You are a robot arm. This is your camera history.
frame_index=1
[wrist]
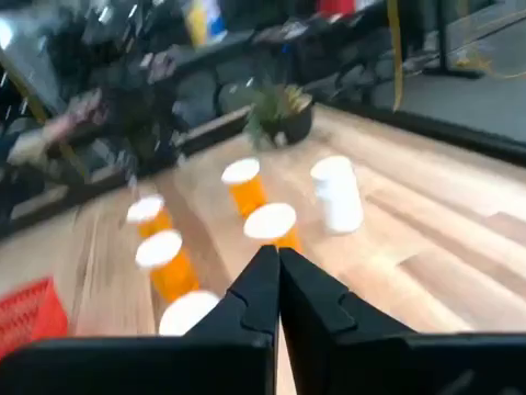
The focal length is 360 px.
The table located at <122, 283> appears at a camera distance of 42 cm.
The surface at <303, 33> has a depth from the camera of 254 cm.
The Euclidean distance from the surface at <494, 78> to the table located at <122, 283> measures 317 cm.
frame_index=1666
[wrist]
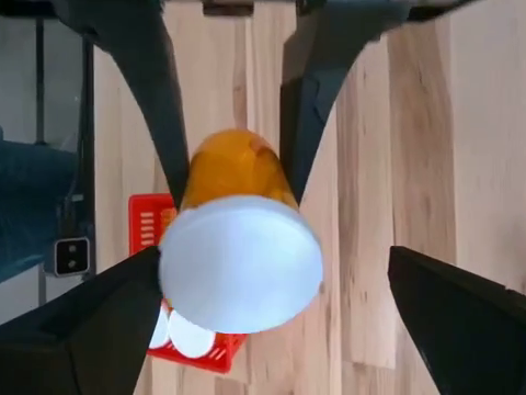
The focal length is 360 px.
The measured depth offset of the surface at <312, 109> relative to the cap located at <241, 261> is 3 cm.
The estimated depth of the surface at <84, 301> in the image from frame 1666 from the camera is 7 cm.
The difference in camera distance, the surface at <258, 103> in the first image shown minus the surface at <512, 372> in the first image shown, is 56 cm.
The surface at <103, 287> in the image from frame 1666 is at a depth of 7 cm.
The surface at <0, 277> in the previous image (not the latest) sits 54 cm from the camera.
